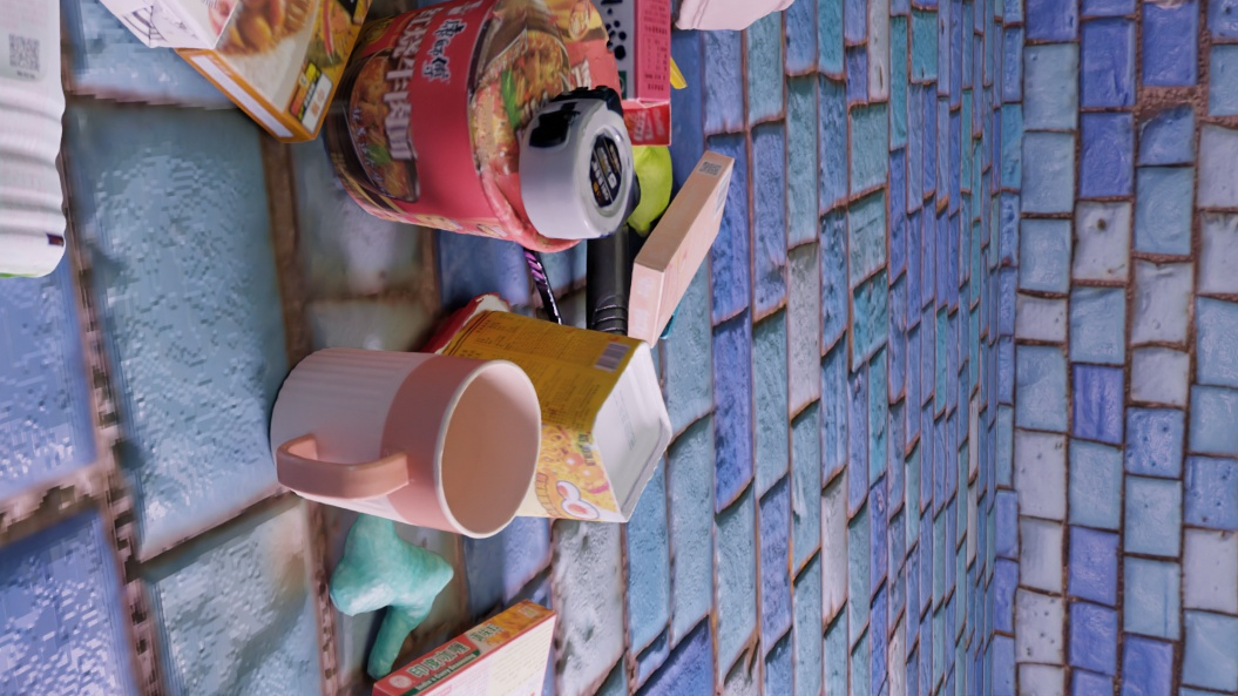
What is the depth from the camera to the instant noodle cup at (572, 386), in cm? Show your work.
Edges: (424, 350), (650, 350)
Physical size parallel to the image plane ≈ 12.9 cm
Size in the image = 650 - 424 = 226 px
Focal length ≈ 1080 px
Depth = focal length × physical size / size in the image = 1080 × 12.9 / 226 = 61.6 cm
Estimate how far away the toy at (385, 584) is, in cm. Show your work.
Edges: (445, 558), (368, 675)
Physical size parallel to the image plane ≈ 7.5 cm
Size in the image = √((445 - 368)² + (675 - 558)²) = 140 px
Depth = focal length × physical size / size in the image = 1080 × 7.5 / 140 = 57.9 cm
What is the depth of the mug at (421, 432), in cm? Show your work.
Edges: (269, 427), (538, 454)
Physical size parallel to the image plane ≈ 12.8 cm
Size in the image = √((538 - 269)² + (454 - 427)²) = 270 px
Depth = focal length × physical size / size in the image = 1080 × 12.8 / 270 = 51.2 cm
